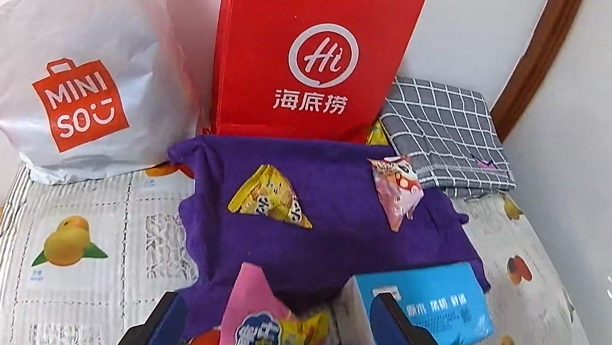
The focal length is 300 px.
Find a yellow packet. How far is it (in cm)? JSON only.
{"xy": [268, 194], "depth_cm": 30.1}
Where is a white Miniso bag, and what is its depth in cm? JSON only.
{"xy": [72, 51], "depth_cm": 18.6}
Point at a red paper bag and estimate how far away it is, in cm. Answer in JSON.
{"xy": [314, 33], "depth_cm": 27.8}
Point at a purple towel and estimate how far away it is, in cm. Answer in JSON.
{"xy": [306, 265], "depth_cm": 30.3}
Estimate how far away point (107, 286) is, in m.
0.246
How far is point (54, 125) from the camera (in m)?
0.240
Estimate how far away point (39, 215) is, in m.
0.268
